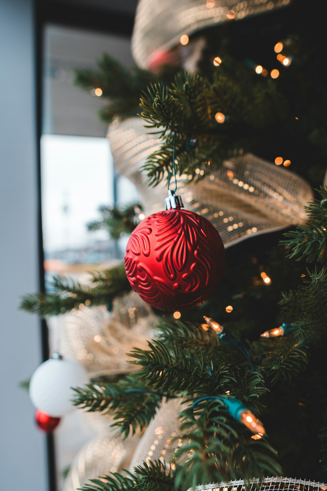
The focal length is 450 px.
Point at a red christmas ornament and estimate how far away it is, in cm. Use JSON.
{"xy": [175, 258], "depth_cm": 35.1}
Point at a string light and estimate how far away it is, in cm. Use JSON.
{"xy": [237, 413], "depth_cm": 28.7}
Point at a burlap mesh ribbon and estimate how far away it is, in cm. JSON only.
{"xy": [220, 190], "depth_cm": 49.8}
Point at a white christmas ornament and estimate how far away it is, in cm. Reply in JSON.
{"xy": [56, 385], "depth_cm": 52.5}
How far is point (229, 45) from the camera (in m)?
0.606
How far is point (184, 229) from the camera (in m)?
0.356
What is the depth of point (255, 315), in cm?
50.7
